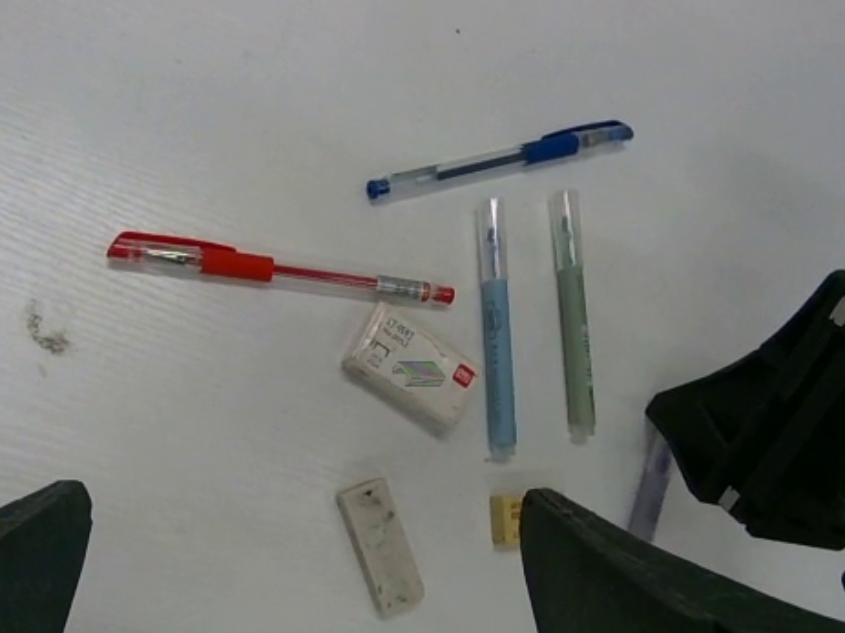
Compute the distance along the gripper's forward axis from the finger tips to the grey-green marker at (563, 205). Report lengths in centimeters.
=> 21.9 cm
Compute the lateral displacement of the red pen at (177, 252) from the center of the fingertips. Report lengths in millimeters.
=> left by 55 mm
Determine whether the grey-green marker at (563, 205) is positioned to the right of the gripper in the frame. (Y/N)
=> Y
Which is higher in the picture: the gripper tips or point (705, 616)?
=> the gripper tips
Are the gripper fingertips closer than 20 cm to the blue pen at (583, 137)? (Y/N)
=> N
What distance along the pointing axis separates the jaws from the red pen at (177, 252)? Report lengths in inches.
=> 5.8 in
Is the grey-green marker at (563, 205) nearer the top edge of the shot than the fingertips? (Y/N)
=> Y
